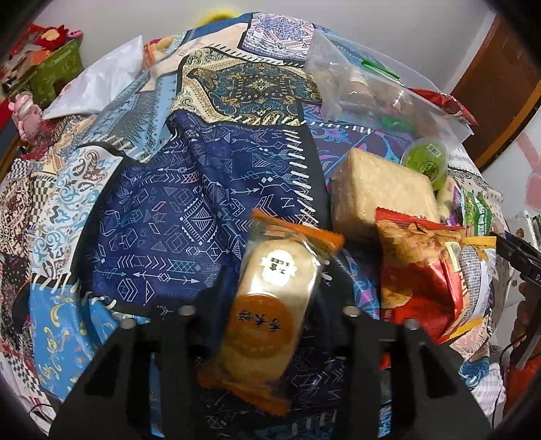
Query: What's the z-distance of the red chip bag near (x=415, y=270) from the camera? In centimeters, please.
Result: It's roughly 8.6 centimetres from the lens.
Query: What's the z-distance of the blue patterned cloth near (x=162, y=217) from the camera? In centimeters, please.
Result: It's roughly 13.3 centimetres from the lens.
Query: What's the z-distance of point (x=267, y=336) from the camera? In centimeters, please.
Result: It's roughly 8.1 centimetres from the lens.
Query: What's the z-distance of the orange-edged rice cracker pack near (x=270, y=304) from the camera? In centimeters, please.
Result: It's roughly 8.8 centimetres from the lens.
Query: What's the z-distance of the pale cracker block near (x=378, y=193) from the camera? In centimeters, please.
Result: It's roughly 11.1 centimetres from the lens.
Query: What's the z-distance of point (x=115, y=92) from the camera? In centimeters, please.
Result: It's roughly 41.2 centimetres from the lens.
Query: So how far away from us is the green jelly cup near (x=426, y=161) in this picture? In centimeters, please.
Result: The green jelly cup near (x=426, y=161) sits about 15.6 centimetres away.
